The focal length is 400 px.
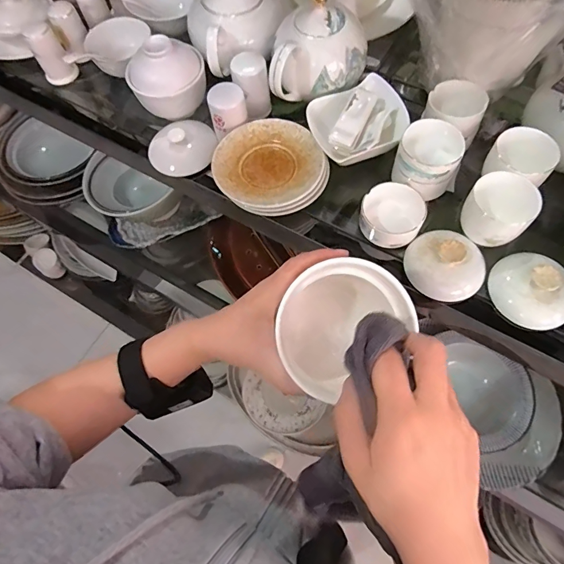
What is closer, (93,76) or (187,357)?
(187,357)

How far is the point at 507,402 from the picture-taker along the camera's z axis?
67.5cm

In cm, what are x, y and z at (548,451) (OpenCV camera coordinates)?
(44.5, 28.4, 64.8)

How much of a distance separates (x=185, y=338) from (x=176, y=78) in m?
0.384

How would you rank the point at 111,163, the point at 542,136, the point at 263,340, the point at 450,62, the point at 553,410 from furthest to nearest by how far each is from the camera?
the point at 111,163
the point at 553,410
the point at 450,62
the point at 542,136
the point at 263,340

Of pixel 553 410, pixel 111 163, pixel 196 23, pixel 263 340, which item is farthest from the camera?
pixel 111 163

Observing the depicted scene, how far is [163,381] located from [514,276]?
0.404 meters

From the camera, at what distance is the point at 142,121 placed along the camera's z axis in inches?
27.79

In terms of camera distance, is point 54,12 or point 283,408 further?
point 283,408

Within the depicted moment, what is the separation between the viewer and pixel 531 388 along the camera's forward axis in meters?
0.677

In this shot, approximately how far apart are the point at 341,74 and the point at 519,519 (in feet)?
3.338

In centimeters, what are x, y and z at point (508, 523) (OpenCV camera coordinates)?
(54.6, 58.2, 93.0)

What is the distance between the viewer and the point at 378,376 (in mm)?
240

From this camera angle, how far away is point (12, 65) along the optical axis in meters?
0.693

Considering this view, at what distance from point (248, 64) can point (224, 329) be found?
1.373 ft

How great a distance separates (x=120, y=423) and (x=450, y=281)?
1.258ft

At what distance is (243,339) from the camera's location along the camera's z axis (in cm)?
33.5

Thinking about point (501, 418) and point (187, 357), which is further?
point (501, 418)

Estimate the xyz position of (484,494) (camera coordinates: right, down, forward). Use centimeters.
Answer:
(51.8, 54.5, 99.2)

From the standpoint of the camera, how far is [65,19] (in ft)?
2.088

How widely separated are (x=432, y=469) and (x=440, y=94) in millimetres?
489

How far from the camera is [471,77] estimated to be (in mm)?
532

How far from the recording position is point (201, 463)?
18.65 inches
